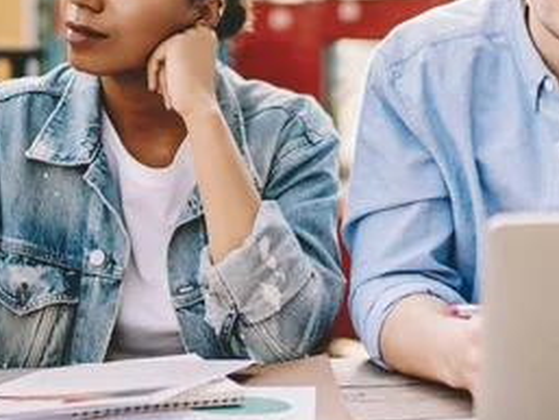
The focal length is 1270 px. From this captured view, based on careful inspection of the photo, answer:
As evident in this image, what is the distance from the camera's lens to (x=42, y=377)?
1.44 m

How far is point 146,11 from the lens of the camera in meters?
1.81

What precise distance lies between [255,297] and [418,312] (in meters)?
0.24

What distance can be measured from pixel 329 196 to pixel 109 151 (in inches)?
12.9

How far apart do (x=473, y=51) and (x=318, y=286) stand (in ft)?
1.31

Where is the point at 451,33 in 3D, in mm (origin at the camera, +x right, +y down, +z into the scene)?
(246, -253, 1804)

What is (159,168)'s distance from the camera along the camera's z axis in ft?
6.19

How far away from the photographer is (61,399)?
1.29 meters

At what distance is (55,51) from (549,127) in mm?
4205

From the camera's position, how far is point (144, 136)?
75.3 inches

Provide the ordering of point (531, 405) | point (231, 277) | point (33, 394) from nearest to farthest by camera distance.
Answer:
point (531, 405) → point (33, 394) → point (231, 277)

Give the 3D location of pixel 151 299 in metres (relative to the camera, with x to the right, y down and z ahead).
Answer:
(-0.18, 0.12, 1.82)

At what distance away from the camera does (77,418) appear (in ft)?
4.33

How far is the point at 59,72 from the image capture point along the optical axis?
1.93 meters

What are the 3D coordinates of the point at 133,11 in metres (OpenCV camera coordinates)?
(-0.20, -0.28, 1.80)

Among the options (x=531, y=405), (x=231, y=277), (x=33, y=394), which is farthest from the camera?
(x=231, y=277)

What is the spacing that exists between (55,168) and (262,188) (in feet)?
0.96

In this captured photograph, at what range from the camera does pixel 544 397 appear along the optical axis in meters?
0.99

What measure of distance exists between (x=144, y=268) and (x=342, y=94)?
168 inches

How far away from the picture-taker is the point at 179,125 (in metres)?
1.92

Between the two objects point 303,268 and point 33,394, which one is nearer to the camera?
point 33,394

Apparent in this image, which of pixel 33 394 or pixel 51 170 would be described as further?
pixel 51 170

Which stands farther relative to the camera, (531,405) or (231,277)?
(231,277)
